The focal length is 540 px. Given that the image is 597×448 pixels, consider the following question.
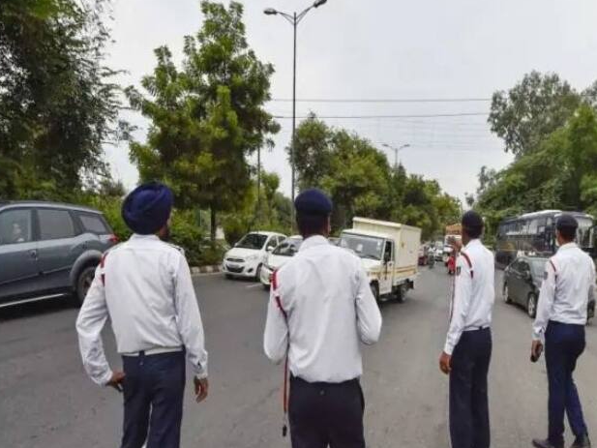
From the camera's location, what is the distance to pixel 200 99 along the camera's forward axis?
2172 centimetres

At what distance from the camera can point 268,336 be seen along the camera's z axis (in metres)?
2.79

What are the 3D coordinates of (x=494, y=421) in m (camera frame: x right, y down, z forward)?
(1.85, 1.86, 5.05)

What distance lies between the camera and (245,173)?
2241cm

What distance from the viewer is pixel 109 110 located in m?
17.1

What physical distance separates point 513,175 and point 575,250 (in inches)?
1758

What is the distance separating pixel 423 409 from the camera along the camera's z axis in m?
5.38

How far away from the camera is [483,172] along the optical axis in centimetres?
7129

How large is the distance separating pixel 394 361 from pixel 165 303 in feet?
17.4

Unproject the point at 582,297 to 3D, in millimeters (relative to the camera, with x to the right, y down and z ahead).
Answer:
(2248, 583, 4260)

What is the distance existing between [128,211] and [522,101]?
54.3 m

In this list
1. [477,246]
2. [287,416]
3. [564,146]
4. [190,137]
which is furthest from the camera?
[564,146]

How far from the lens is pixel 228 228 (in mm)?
30630

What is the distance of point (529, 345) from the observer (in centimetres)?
898

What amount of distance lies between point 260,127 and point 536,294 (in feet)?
44.3

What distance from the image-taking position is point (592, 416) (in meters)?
5.30

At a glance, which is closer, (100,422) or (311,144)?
(100,422)

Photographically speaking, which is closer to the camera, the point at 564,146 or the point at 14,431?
the point at 14,431

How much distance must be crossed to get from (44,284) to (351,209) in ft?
105

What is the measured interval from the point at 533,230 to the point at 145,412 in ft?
102

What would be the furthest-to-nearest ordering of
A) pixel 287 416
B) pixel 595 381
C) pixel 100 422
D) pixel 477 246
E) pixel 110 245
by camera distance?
1. pixel 110 245
2. pixel 595 381
3. pixel 100 422
4. pixel 477 246
5. pixel 287 416

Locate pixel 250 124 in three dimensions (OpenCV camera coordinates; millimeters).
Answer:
(-1986, -4091, 22483)

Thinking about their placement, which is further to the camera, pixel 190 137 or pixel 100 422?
pixel 190 137
